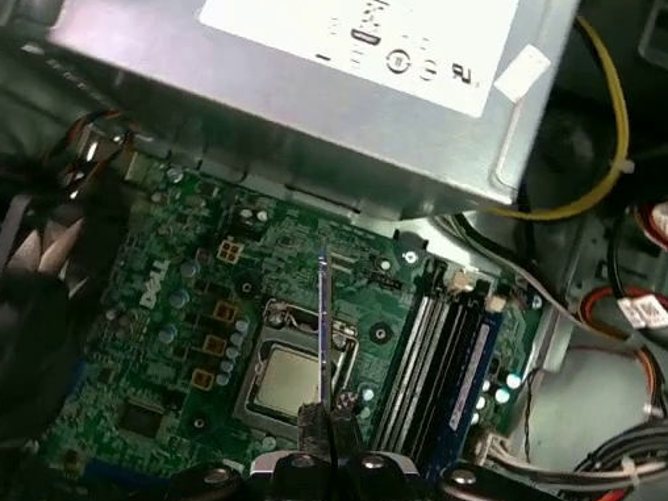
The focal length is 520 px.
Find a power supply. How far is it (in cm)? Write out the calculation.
Location: (364, 17)
Opposite edges: (87, 58), (559, 58)
Apparent span = 559 - 87 = 472 px
True span ~ 12.6 cm
Distance from the camera = focal length * true span / apparent span = 520 * 12.6 / 472 = 13.9 cm
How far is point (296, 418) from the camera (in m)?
0.270
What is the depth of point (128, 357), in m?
0.273
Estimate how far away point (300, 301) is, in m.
0.277
